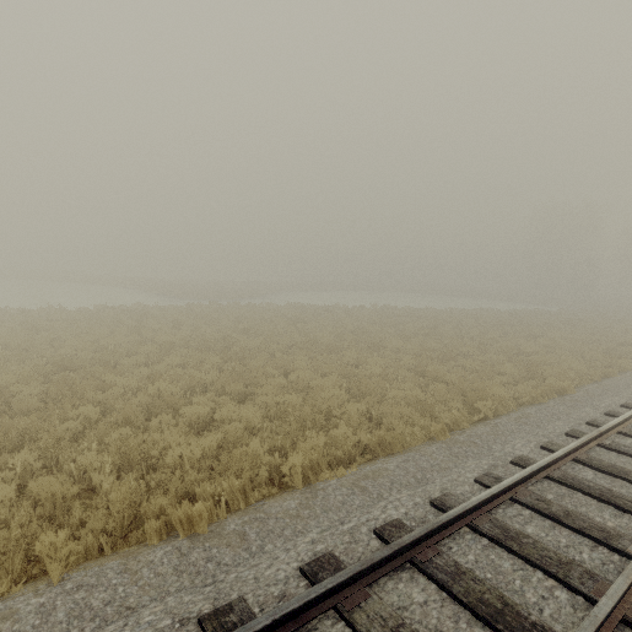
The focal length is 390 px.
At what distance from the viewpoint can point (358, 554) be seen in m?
4.42

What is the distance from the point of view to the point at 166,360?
12.7 m

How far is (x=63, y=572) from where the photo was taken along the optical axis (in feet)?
14.5

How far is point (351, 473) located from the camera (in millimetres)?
6628

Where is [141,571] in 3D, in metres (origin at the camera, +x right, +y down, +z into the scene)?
(-1.86, 2.71, 4.14)

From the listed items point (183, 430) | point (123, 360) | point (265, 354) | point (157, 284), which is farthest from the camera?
point (157, 284)

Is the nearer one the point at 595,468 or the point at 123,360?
the point at 595,468

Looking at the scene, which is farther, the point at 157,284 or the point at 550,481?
the point at 157,284

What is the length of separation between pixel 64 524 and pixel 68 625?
2127 mm

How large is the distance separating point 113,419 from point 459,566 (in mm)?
6700

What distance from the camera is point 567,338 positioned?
22.6m

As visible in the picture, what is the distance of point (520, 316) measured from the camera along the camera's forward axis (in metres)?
31.9

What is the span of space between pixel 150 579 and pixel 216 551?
0.73m

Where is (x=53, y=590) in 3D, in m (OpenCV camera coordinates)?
(-2.62, 2.74, 3.85)

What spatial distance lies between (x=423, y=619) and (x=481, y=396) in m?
7.46

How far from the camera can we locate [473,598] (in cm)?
387

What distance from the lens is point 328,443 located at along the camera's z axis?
773 centimetres

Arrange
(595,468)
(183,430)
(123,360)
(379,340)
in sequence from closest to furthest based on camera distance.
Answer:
1. (595,468)
2. (183,430)
3. (123,360)
4. (379,340)

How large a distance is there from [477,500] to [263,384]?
7134 millimetres

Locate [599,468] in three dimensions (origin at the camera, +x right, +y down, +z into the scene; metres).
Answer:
(4.62, 2.50, 6.67)

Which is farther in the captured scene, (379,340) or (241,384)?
(379,340)

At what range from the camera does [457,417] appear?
9.25m
